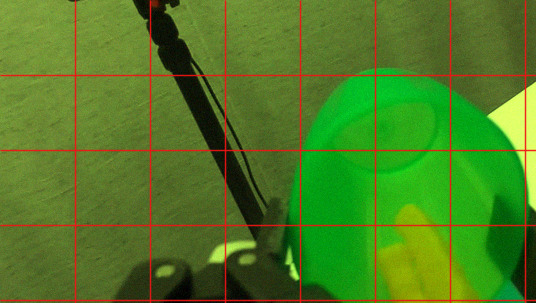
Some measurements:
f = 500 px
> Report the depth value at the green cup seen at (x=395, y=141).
Approximately 19.1 centimeters
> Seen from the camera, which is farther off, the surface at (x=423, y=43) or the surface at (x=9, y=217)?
The surface at (x=423, y=43)
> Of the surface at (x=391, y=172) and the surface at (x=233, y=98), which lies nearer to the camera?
The surface at (x=391, y=172)
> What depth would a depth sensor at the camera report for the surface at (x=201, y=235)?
Approximately 103.3 centimeters
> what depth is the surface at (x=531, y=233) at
Approximately 13.1 centimeters
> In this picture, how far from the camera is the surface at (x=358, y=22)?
Approximately 113.3 centimeters
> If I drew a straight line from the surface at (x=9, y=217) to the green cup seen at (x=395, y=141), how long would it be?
Approximately 85.0 centimeters
